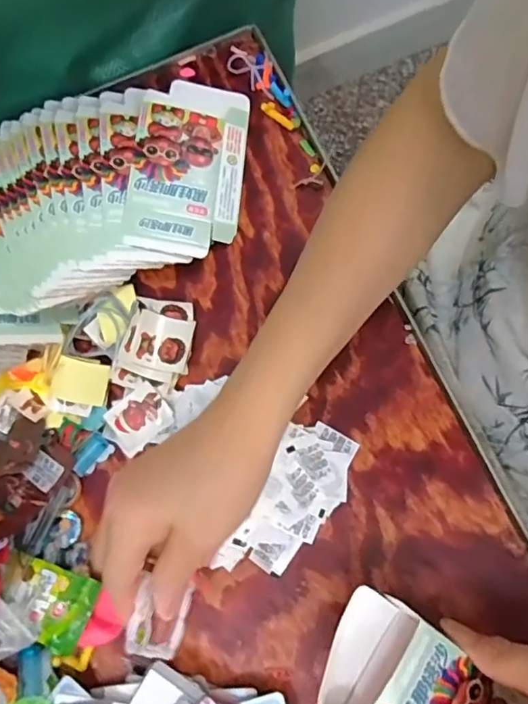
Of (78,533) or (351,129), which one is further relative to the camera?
(351,129)

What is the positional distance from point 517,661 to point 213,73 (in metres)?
0.454

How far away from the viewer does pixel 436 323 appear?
0.436 m

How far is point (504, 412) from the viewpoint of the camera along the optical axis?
1.282ft

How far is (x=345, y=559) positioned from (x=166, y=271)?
0.771ft

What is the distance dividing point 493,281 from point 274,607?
0.260 m

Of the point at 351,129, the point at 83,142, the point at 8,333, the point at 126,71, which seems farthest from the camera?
the point at 351,129

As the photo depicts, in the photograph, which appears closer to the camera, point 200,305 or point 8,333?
point 8,333

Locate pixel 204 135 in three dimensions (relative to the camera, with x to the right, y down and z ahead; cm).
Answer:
(-4.6, -16.7, 41.3)

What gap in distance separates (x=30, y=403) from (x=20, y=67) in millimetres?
245

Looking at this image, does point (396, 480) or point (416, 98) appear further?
point (396, 480)

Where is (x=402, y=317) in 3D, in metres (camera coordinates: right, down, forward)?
(0.097, -0.024, 0.387)

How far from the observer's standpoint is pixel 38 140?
38.3cm

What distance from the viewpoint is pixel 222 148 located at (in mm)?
417

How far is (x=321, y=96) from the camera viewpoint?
1100 millimetres

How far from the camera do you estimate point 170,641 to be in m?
0.303

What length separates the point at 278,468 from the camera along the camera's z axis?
364mm

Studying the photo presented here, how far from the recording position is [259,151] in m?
0.425

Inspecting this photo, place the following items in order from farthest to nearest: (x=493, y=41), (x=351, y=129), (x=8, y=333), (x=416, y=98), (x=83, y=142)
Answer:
(x=351, y=129) > (x=83, y=142) > (x=8, y=333) > (x=416, y=98) > (x=493, y=41)

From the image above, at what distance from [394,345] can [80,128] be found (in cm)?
27.8

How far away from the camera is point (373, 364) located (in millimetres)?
384

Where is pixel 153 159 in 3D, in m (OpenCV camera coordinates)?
(-0.082, -0.143, 0.398)

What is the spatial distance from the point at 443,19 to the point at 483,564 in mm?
1045
